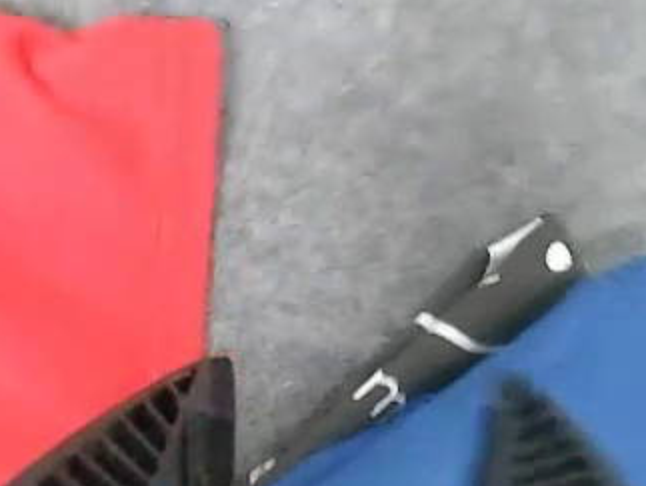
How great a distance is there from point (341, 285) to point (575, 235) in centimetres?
9.5

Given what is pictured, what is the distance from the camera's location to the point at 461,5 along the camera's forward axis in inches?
12.91

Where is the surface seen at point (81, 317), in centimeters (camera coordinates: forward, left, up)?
(28.4, 7.7, -2.3)

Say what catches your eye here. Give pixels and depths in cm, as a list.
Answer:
- black garment (451, 329): 30.5 cm

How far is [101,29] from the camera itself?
28.2cm

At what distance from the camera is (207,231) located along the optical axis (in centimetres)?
29.6

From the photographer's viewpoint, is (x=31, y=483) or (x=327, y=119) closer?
(x=31, y=483)

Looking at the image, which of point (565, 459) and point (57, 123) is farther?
point (57, 123)

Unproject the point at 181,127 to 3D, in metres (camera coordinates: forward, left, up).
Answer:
(0.292, 0.046, 0.038)

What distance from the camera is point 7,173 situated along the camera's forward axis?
0.278 meters

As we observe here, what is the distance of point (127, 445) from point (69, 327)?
17.7 cm

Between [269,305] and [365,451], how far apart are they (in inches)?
2.31

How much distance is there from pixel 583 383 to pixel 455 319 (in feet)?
0.150

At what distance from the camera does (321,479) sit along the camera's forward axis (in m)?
0.279

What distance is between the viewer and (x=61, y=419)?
0.922 feet

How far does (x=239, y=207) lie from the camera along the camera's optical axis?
302 millimetres

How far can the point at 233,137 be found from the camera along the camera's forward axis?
0.988 ft

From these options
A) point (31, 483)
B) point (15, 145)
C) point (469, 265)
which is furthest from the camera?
point (469, 265)
